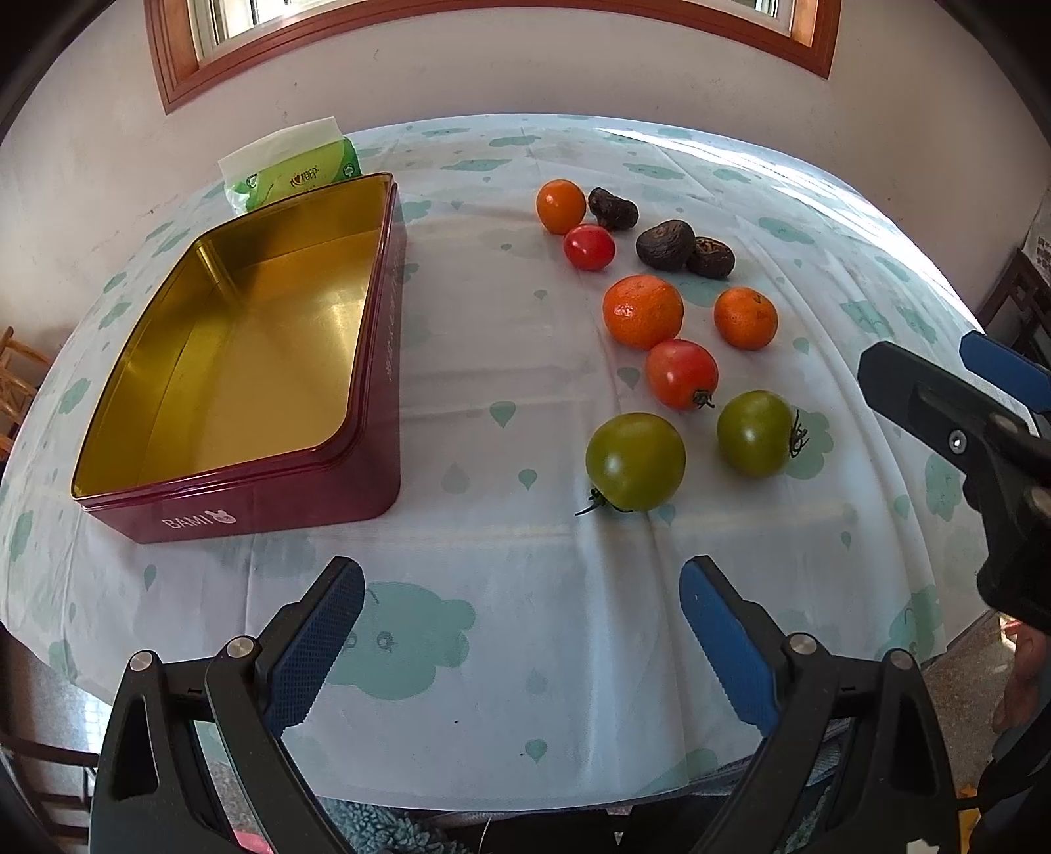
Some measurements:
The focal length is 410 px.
Input: If this photo were rotated 180 degrees, which would then sit nearer the bottom edge, the green tomato seen at <636, 454> or the smaller red tomato seen at <589, 247>?
Output: the smaller red tomato
Input: With one ping from a sonar on the camera, would it pick up the echo off the green tomato seen at <636, 454> after the one off the smaller red tomato seen at <589, 247>?
Output: no
